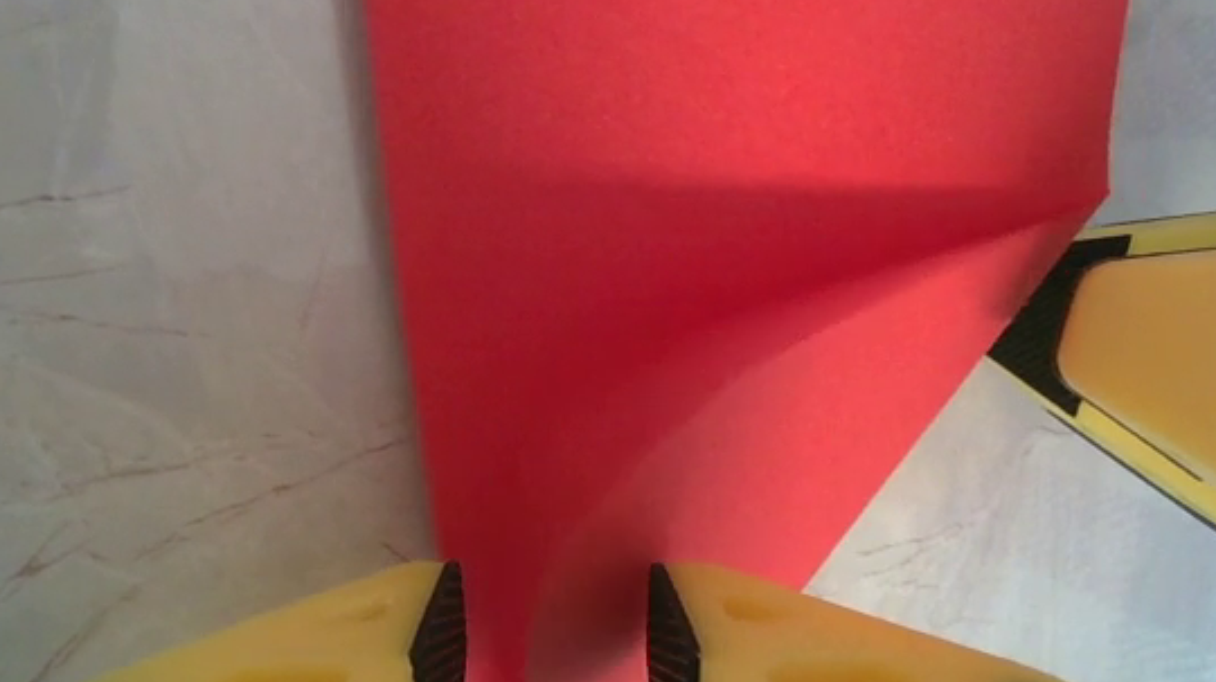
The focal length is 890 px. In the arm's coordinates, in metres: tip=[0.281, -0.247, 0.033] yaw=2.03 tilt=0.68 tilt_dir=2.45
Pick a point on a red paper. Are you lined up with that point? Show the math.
Red paper: at (741, 68)
Where the gripper would land if it went straight down: (485, 555)
Gap right in the image ≈ 0.036 m
Gap up in the image ≈ 0.056 m
Image right, in the arm's axes = (cos(yaw), sin(yaw)) = (cos(2.03), sin(2.03)) = (-0.443, 0.896)
Image up, in the arm's axes = (-sin(yaw), cos(yaw)) = (-0.896, -0.443)
Move = gap right × image right + gap up × image up = 0.036 × (-0.443, 0.896) + 0.056 × (-0.896, -0.443) = (-0.066, 0.007) m
New position = tip + move = (0.281, -0.247) + (-0.066, 0.007) = (0.215, -0.240) m
Length of the move = √((-0.066)² + 0.007²) = 0.066 m
Lined up (within 0.02 m)? 0.066 ≥ 0.02, so no
